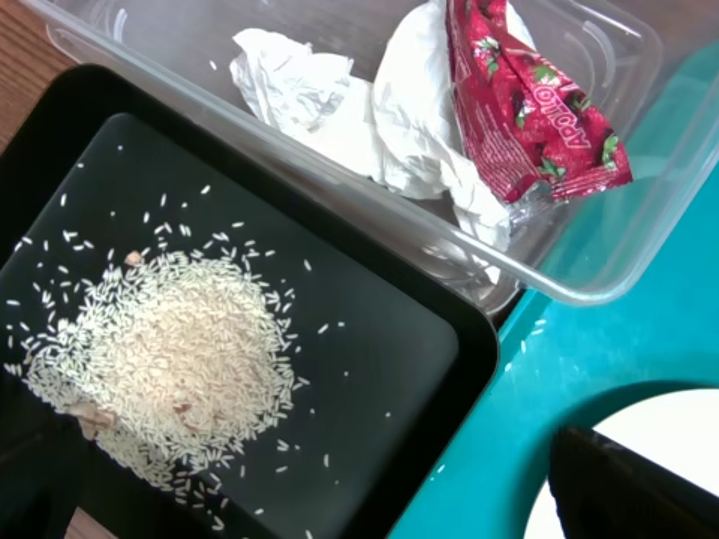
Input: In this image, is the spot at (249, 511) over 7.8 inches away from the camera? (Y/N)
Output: Y.
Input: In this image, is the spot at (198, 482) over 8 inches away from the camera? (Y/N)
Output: Y.
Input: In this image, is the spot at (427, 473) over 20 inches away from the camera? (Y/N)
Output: N.
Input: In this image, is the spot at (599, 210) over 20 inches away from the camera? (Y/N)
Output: N.
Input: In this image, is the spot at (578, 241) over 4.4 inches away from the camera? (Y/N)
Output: Y.
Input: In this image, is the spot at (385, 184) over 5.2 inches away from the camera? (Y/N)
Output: Y.
